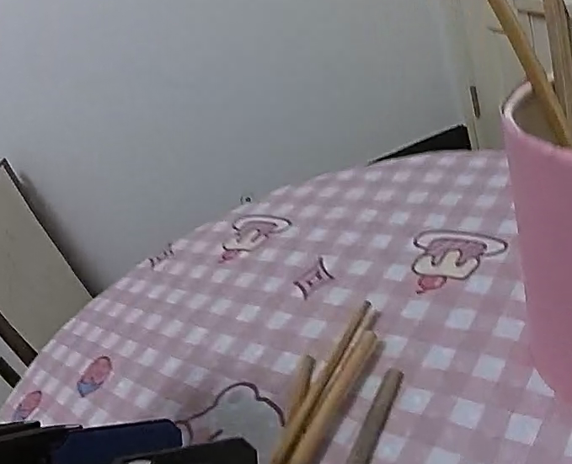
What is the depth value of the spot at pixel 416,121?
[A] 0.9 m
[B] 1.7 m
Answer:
[B]
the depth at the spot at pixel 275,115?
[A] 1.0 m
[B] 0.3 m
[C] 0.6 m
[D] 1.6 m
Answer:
[D]
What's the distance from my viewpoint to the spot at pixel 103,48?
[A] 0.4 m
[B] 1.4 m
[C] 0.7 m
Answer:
[B]
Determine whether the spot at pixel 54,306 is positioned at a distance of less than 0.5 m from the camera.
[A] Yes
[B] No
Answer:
[B]
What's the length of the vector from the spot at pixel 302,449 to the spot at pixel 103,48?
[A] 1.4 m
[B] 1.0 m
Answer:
[A]
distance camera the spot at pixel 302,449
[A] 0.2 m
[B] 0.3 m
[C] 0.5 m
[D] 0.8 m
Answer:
[A]
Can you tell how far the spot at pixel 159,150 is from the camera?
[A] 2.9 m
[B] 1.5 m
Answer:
[B]
